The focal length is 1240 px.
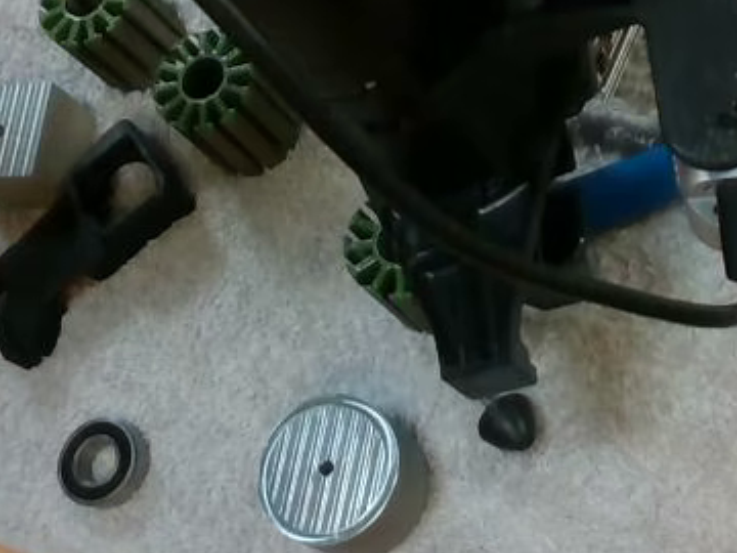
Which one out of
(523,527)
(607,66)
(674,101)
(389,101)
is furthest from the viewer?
(607,66)

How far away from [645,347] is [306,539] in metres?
0.125

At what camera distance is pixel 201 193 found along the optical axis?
486 mm

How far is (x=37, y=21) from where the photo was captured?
1.789 feet

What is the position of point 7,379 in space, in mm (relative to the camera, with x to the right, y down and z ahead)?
(-136, 39, 491)

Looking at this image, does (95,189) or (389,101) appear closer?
(389,101)

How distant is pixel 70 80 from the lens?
52.7 cm

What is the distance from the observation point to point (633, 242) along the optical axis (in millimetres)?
414

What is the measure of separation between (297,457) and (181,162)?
145 millimetres

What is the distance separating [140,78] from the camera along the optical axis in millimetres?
506

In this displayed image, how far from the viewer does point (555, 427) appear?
15.88 inches

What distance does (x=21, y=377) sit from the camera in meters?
0.489

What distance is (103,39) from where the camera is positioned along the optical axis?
48.0 cm

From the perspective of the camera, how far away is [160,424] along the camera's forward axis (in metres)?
0.459

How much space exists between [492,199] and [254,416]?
16.2 centimetres

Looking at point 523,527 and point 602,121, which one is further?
point 602,121

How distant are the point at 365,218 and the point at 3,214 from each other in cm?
17.9

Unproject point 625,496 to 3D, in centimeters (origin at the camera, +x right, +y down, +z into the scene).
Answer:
(8.1, 7.0, 38.7)

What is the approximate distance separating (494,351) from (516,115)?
0.194 feet

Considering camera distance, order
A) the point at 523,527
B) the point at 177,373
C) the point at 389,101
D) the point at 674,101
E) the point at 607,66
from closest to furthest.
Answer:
the point at 674,101, the point at 389,101, the point at 523,527, the point at 607,66, the point at 177,373

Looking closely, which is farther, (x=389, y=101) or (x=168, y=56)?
(x=168, y=56)

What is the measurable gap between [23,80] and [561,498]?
265 millimetres

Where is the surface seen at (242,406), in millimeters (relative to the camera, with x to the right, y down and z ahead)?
(-45, 46, 450)
